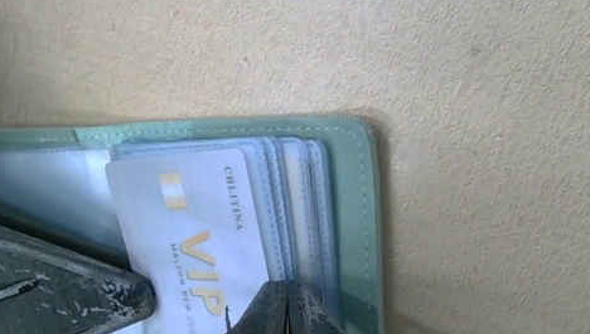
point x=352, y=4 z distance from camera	13.7 cm
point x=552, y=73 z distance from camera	12.0 cm
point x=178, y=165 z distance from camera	15.5 cm
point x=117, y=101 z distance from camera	17.8 cm
